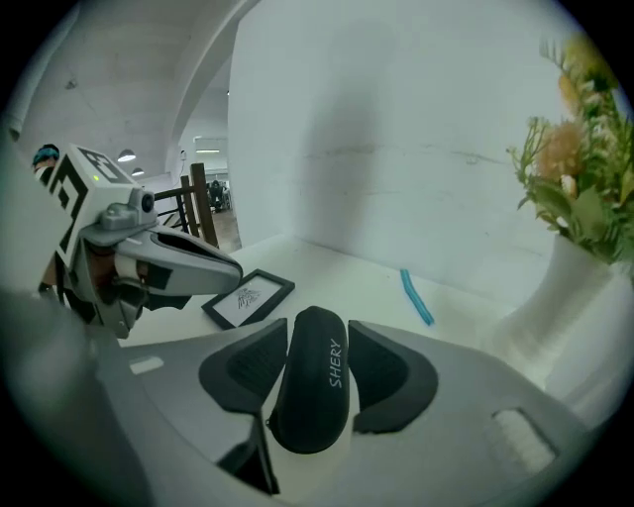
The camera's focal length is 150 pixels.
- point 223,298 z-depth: 248 millimetres.
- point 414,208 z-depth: 277 millimetres.
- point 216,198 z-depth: 4243 millimetres.
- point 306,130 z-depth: 354 millimetres.
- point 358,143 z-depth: 295 millimetres.
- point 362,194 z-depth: 338 millimetres.
